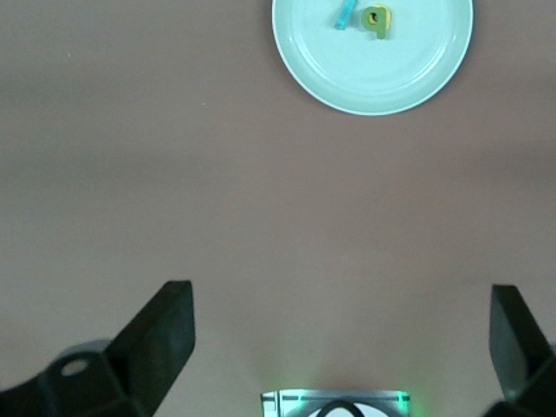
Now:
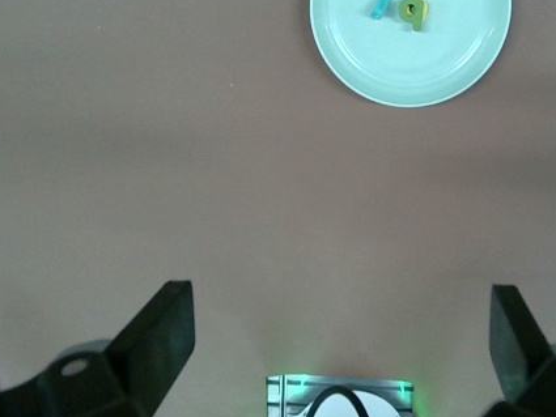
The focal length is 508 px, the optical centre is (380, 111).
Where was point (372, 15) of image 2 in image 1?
[335, 25]
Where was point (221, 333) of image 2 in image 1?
[213, 352]
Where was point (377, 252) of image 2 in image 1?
[361, 262]
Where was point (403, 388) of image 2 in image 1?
[401, 398]
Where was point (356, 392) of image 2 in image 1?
[356, 405]
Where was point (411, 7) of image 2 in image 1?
[373, 15]
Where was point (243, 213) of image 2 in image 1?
[225, 230]
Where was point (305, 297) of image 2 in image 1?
[293, 311]
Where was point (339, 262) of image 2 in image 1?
[324, 274]
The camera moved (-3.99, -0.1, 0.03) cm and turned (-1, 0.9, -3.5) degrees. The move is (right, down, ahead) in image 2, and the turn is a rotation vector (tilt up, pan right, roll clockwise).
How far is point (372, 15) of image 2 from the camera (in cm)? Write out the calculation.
Same point in image 1: (335, 25)
Lens distortion: small
Without the rotation = (335, 25) rotated by (1, -0.9, 3.5) degrees = (332, 13)
Disparity in x = 332 − 372 = -40 px
Pixels from centre = 332 − 380 = -48 px
Depth = (focal length × move right − pixels from centre × move ahead) ÷ disparity = (508 × (-3.99) − (-48) × 0.03) ÷ (-40) = (-2026.92 − (-1.44)) ÷ (-40) = -2025.48 ÷ (-40) = 50.6 cm
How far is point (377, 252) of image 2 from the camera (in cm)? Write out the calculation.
Same point in image 1: (361, 262)
Lens distortion: small
Without the rotation = (361, 262) rotated by (1, -0.9, 3.5) degrees = (344, 251)
Disparity in x = 344 − 377 = -33 px
Pixels from centre = 344 − 380 = -36 px
Depth = (focal length × move right − pixels from centre × move ahead) ÷ disparity = (508 × (-3.99) − (-36) × 0.03) ÷ (-33) = (-2026.92 − (-1.08)) ÷ (-33) = -2025.84 ÷ (-33) = 61.4 cm
